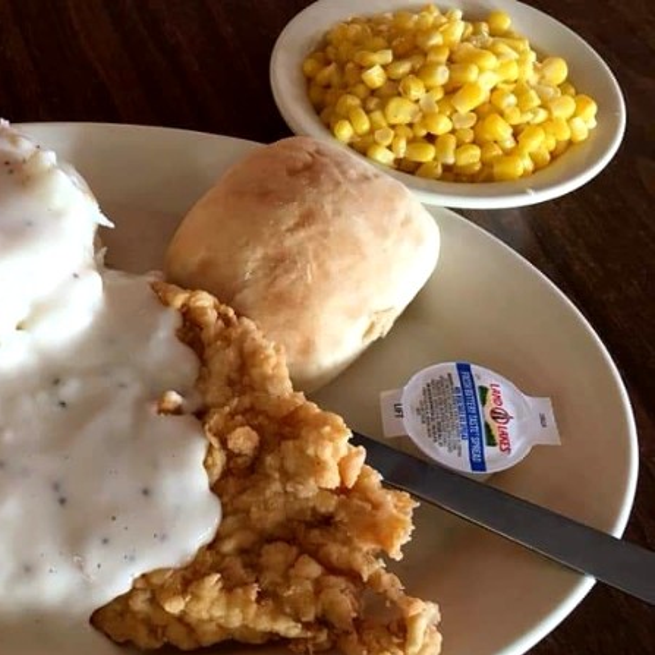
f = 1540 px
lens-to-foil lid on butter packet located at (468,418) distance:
17.7 in.
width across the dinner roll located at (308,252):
2.9 in.
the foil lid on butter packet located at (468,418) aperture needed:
1.2 in.
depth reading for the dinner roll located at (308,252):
17.9 in.
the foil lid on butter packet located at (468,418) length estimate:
2.1 in.
